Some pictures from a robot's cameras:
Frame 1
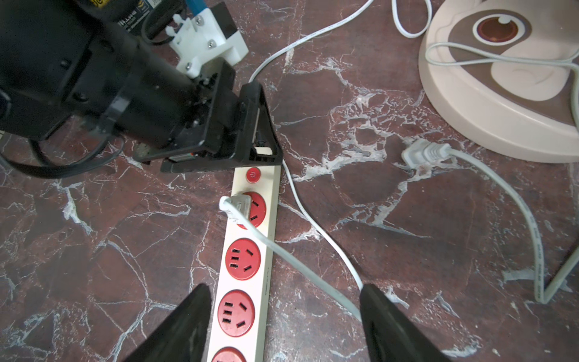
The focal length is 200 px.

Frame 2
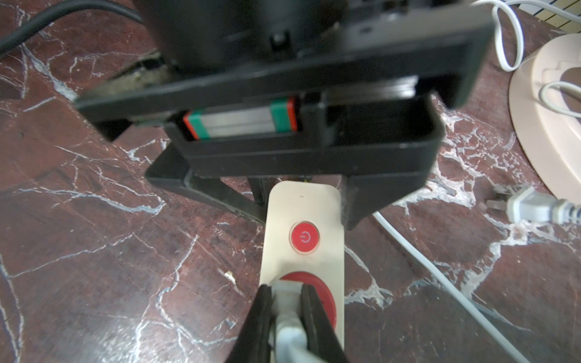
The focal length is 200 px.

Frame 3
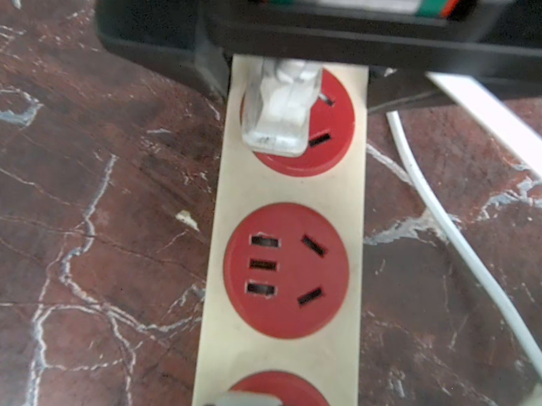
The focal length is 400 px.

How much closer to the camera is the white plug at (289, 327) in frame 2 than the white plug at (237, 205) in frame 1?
0.131 m

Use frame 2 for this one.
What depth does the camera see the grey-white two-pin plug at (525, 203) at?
0.145 m

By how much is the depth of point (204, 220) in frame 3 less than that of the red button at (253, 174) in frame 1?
0.077 m

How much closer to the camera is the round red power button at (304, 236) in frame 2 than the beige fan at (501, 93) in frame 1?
0.081 m

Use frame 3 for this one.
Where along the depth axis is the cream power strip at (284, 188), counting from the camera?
0.125 m

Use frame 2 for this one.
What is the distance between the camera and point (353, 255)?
0.148 m

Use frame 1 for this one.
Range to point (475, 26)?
0.215 m

